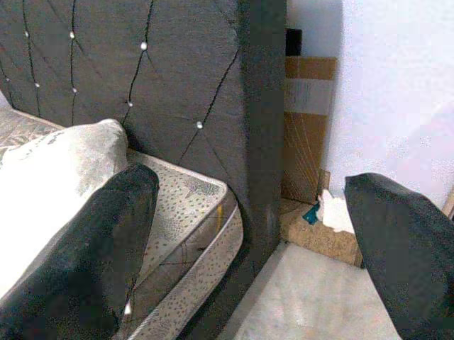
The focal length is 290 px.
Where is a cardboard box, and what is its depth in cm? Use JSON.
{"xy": [309, 81], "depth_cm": 87.0}
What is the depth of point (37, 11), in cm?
80.8
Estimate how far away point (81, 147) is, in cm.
62.8
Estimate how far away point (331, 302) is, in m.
0.841
